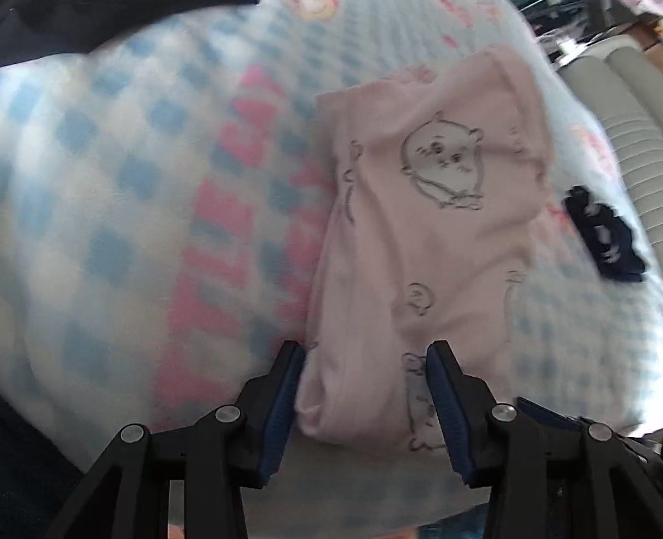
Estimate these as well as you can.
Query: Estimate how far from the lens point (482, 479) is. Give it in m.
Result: Maybe 0.060 meters.
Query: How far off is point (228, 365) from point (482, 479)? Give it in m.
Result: My estimate is 0.079 meters.
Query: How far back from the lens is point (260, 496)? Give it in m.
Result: Depth: 0.097 meters.
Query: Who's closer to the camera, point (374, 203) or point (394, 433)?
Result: That would be point (394, 433).
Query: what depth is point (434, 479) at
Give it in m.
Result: Approximately 0.141 meters.
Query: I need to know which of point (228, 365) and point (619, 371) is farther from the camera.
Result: Point (619, 371) lies farther out.
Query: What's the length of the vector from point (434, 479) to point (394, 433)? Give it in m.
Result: Straight line: 0.067 meters.
